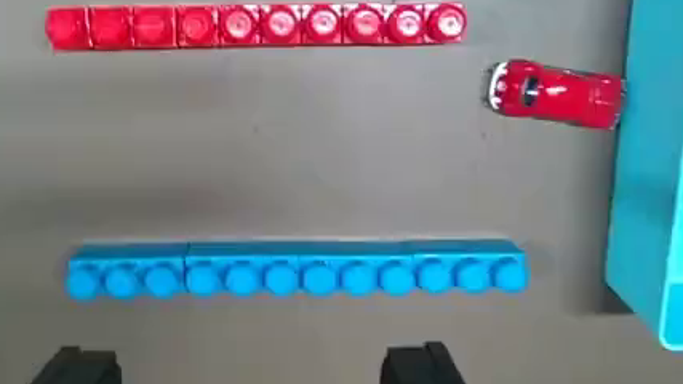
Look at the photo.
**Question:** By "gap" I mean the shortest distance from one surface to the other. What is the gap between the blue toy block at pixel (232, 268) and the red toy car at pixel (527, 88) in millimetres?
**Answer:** 105

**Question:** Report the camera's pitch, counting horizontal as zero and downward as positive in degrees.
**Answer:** 74

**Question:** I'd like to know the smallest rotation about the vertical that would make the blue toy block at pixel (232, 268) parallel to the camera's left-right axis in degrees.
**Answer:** 1

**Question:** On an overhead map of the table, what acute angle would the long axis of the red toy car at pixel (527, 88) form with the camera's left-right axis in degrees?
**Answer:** 9

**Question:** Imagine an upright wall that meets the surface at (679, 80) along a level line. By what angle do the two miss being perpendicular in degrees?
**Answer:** 81

